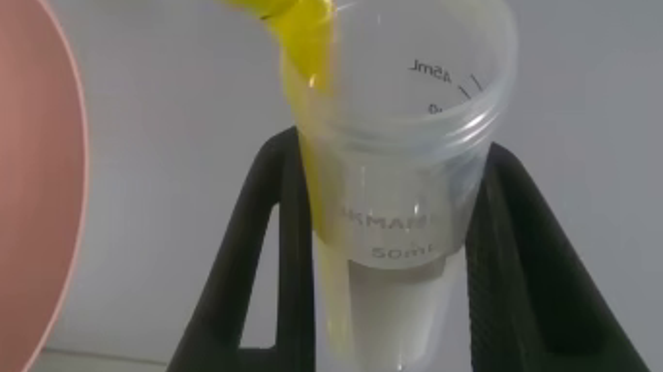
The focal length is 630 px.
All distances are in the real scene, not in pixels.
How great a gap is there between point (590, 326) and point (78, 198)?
0.22m

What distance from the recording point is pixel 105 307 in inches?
14.98

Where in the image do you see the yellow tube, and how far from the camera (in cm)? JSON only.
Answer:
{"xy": [394, 175], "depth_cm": 10.3}

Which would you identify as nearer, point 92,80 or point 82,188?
point 82,188

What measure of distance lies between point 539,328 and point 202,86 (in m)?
0.26

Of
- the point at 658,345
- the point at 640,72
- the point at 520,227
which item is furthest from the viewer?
the point at 658,345

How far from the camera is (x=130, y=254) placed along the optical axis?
1.187 ft

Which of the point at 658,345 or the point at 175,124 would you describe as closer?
the point at 175,124

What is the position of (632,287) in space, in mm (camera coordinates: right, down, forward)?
(171, 58, 354)

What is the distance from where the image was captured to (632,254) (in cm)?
34.4

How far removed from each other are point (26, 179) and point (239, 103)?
0.11 m

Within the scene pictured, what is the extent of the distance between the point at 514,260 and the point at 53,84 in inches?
8.13

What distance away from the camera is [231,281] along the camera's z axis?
90 millimetres

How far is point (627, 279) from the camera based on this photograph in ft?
1.15

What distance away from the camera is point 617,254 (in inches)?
13.56

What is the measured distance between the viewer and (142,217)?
350mm

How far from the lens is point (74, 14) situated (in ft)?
0.98

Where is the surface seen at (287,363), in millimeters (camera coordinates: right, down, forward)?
(-5, 22, 79)
